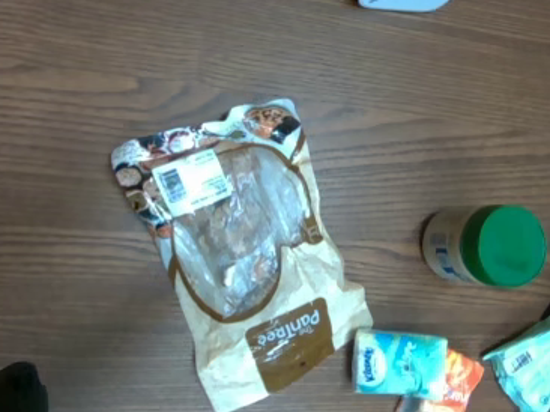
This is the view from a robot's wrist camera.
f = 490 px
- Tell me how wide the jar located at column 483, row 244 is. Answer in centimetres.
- Best guess: 6.0 cm.
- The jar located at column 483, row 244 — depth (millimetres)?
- About 374 mm from the camera.
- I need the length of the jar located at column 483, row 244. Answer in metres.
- close to 0.100 m
